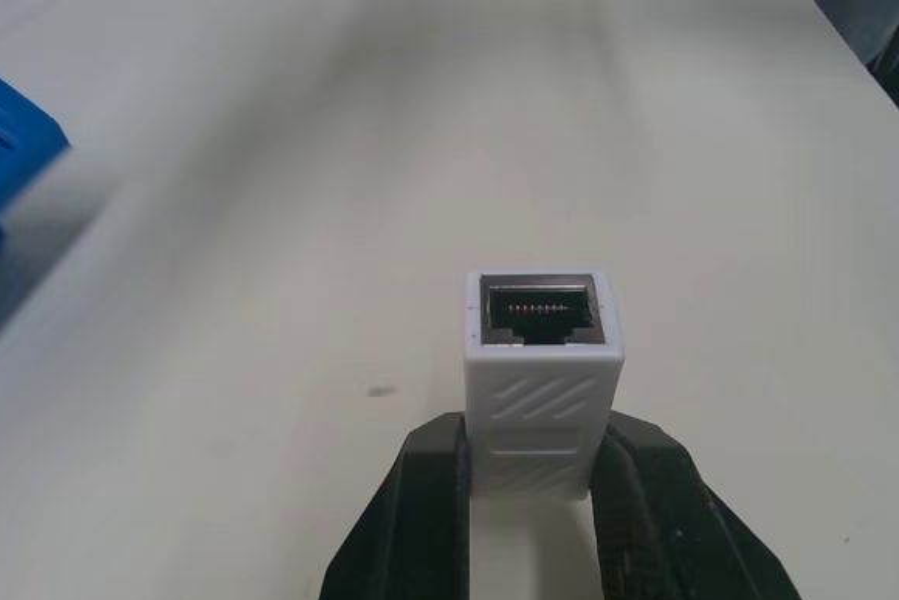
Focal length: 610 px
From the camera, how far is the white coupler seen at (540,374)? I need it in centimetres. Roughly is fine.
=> Somewhere near 8 centimetres.
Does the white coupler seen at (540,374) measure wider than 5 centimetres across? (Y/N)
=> N.
